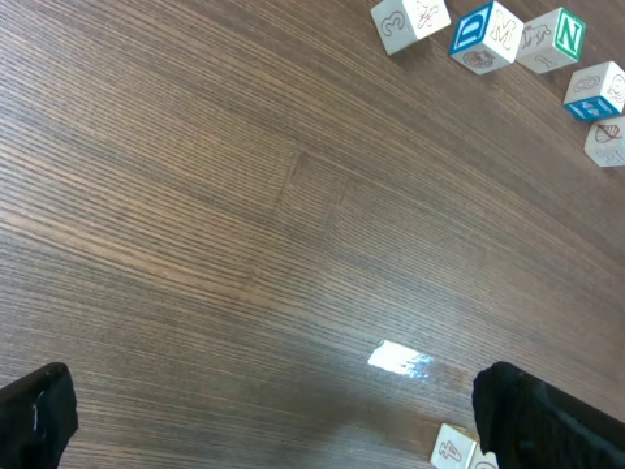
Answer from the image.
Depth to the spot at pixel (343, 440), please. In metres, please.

The spot at pixel (343, 440) sits about 0.273 metres away.

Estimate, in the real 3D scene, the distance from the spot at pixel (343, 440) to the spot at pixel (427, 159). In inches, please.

About 7.7 inches.

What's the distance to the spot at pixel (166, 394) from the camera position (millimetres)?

It's 219 millimetres away.

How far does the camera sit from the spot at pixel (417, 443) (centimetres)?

I'd say 30.3 centimetres.

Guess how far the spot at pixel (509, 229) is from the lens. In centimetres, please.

It's 33.6 centimetres away.

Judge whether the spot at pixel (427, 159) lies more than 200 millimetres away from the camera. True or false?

true

